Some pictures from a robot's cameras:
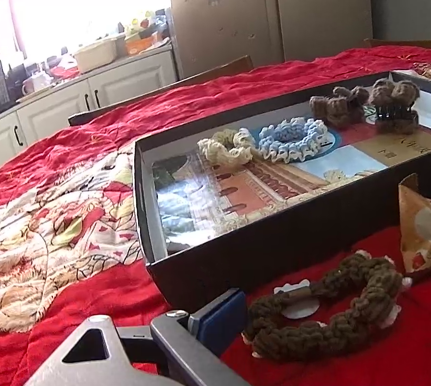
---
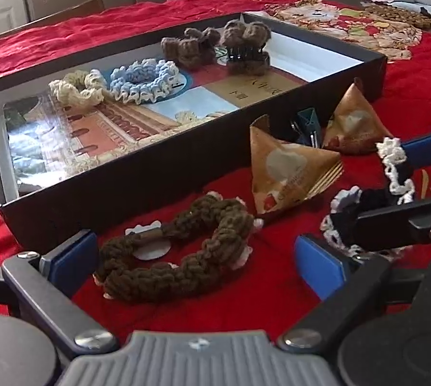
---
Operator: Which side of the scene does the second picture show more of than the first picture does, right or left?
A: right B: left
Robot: A
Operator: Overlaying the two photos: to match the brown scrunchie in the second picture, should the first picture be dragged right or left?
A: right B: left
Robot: B
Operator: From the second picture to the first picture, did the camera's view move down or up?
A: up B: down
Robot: A
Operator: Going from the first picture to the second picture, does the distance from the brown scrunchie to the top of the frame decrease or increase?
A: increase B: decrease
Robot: B
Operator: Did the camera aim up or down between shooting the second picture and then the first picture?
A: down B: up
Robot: B
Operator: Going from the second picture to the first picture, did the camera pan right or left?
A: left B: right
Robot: A
